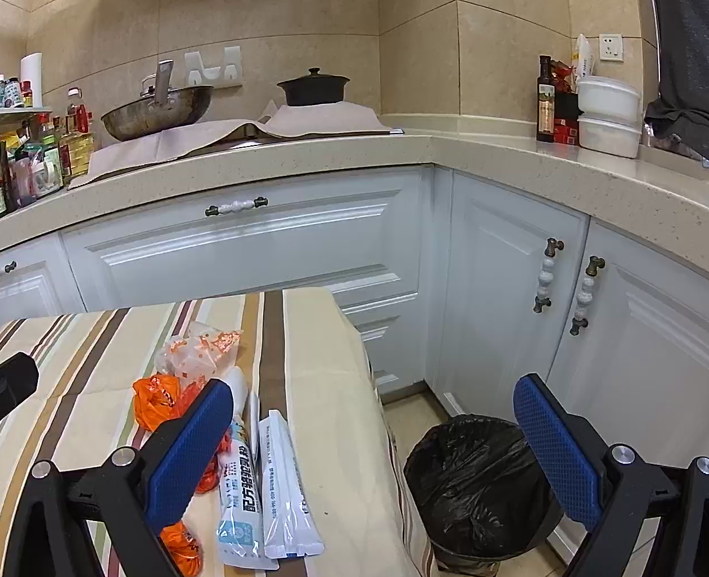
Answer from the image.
Which has the larger depth value, pixel (433, 222) or pixel (566, 323)? Pixel (433, 222) sits farther back.
Estimate the camera's range to pixel (353, 522). I'd estimate 21.9cm.
For pixel (643, 272) and pixel (95, 232), whose distance to the camera is larger? That's pixel (95, 232).
What's the distance to pixel (433, 553) from the camera position? 35.3cm, roughly.
What is the distance between the camera and pixel (232, 346)? About 39.1cm from the camera.
